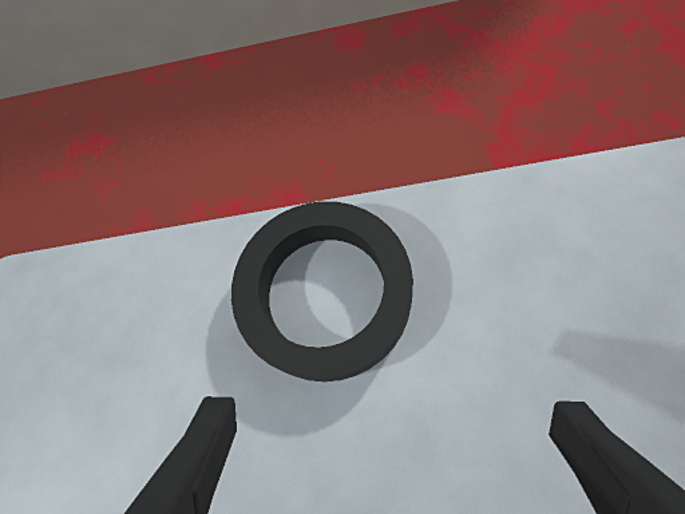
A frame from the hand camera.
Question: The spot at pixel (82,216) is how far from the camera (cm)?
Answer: 31.9 cm

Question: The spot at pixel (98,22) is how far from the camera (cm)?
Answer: 60.8 cm

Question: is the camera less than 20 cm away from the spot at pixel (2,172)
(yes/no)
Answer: no

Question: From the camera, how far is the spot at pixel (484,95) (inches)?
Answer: 12.3 in

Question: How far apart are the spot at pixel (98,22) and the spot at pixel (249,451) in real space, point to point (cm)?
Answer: 65.6 cm

